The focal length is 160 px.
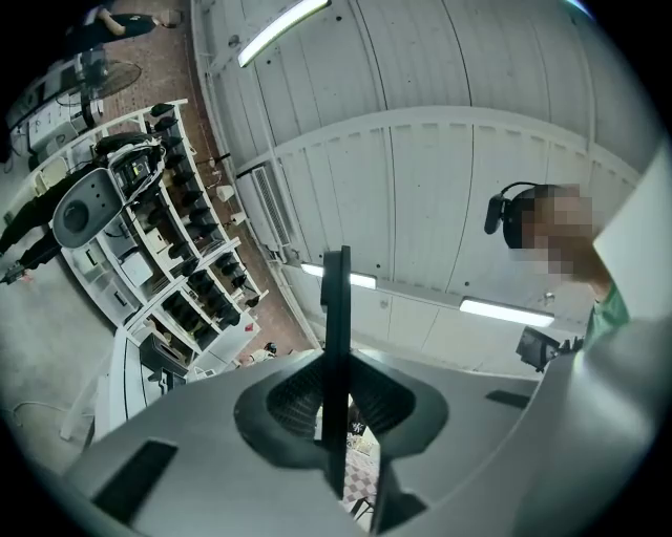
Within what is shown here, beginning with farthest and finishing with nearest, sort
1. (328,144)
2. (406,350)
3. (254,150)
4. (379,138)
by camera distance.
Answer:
(406,350) → (254,150) → (328,144) → (379,138)

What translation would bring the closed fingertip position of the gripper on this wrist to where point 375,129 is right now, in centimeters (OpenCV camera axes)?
(38.8, -145.8, 113.4)

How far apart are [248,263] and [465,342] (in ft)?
14.201

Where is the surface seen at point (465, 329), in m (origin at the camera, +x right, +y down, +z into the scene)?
(2.069, 0.947, 2.021)

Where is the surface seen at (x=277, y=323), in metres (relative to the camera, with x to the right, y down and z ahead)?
(-1.521, 1.404, 3.932)

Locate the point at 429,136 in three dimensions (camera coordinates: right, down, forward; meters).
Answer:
(0.849, -1.206, 1.048)

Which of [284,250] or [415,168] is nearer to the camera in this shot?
[415,168]

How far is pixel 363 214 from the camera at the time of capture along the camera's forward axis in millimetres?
1928

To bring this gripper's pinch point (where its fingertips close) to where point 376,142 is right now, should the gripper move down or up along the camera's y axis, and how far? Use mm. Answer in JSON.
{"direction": "up", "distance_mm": 1359}

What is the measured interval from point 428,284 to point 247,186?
3.161 m

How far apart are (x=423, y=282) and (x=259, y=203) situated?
276.6 cm

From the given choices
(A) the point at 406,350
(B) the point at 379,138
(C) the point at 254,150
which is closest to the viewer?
(B) the point at 379,138

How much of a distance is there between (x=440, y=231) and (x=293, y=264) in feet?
8.779

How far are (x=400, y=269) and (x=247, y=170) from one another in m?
2.892

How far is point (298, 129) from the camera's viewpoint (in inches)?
62.70

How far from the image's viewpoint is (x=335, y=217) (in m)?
2.193

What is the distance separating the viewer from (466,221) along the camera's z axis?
1305mm

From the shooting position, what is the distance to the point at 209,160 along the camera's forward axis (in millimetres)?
1558

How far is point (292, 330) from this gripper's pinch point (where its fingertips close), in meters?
4.846

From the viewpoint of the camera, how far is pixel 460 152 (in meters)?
0.989

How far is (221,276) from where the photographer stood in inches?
91.03

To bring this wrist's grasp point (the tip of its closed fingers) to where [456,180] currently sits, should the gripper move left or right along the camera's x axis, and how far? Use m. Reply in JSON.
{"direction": "right", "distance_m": 1.123}

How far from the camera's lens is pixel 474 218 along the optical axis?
1.245 m

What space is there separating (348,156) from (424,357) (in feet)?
13.071

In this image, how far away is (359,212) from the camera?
194.0 centimetres

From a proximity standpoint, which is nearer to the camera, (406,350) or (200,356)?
(200,356)

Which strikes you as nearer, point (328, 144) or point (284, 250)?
point (328, 144)
